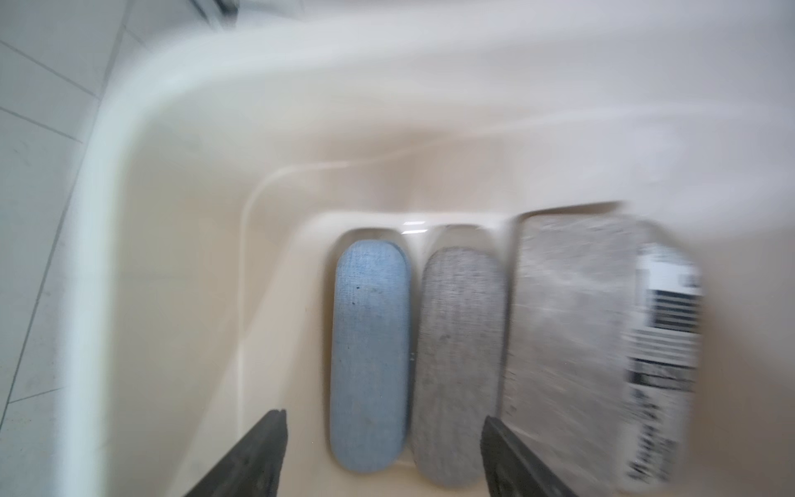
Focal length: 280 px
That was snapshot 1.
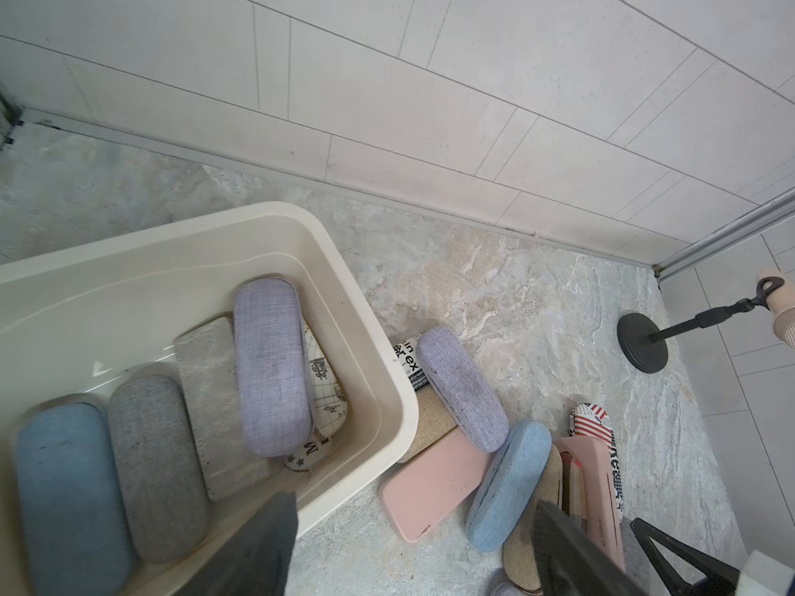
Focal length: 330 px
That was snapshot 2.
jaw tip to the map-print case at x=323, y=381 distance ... 26.9 cm
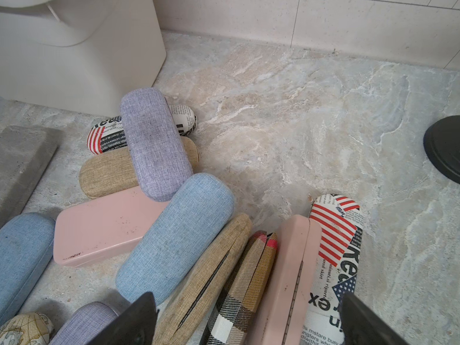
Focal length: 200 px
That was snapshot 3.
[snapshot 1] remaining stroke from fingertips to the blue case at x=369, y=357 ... 8.7 cm
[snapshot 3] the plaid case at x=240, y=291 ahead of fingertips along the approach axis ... 6.3 cm
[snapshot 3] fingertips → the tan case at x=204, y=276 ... 10.7 cm
